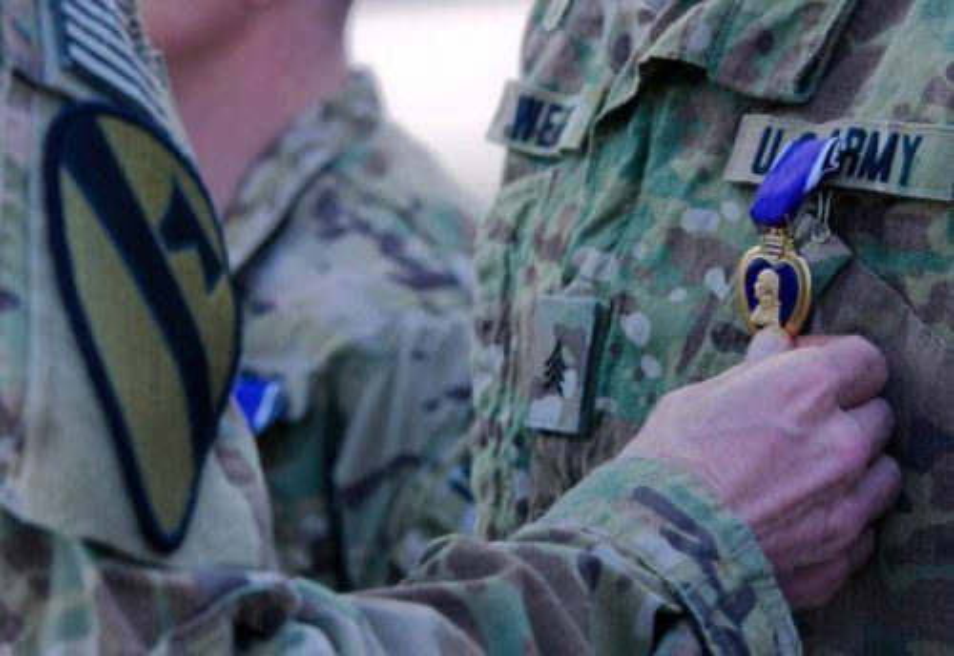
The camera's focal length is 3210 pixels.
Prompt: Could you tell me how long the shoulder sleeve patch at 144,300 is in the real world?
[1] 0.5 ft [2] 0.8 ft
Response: 1

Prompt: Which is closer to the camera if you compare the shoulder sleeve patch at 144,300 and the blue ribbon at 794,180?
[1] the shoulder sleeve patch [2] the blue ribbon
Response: 1

